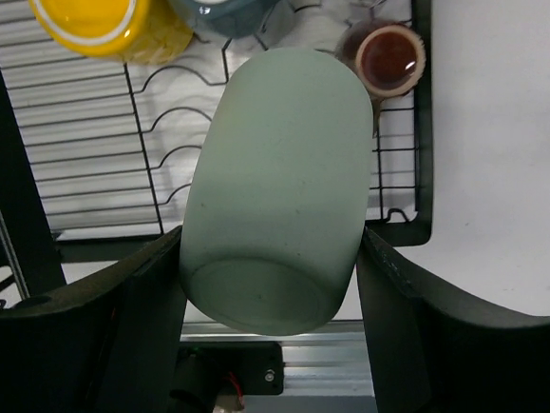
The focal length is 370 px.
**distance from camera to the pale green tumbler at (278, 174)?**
0.109 m

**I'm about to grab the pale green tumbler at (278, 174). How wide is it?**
0.057 m

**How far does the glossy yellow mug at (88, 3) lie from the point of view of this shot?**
0.229 m

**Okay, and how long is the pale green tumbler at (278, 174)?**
0.110 m

